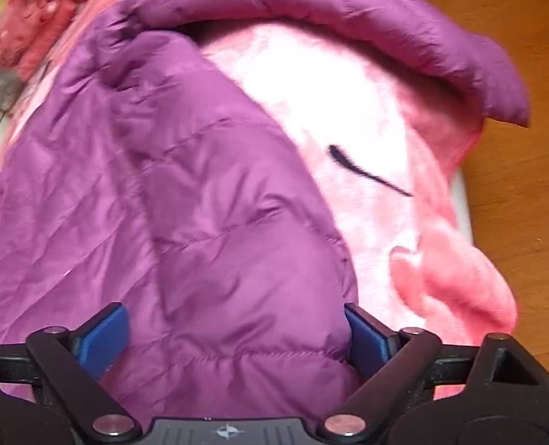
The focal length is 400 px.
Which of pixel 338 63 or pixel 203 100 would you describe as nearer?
pixel 203 100

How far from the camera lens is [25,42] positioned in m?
1.37

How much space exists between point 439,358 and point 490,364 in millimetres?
14

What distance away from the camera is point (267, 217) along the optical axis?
15.3 centimetres

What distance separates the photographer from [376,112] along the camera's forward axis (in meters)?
0.22

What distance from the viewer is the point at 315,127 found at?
0.21 m

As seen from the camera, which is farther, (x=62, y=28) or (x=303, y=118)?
(x=62, y=28)

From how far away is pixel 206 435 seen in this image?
5.6 centimetres

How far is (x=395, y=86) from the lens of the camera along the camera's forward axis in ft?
0.79

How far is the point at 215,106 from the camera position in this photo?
18.5 cm

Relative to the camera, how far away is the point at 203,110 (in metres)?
0.18

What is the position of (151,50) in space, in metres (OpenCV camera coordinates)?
(-0.076, -0.110, 0.229)

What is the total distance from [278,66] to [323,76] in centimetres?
2.7

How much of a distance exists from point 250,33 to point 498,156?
1.730 ft

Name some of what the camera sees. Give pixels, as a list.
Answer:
- blanket (387, 143)

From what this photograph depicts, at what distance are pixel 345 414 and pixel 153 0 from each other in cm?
26.7

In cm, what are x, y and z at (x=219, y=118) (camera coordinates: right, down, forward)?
(-2.5, -4.8, 18.0)

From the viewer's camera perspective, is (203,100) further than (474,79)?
No
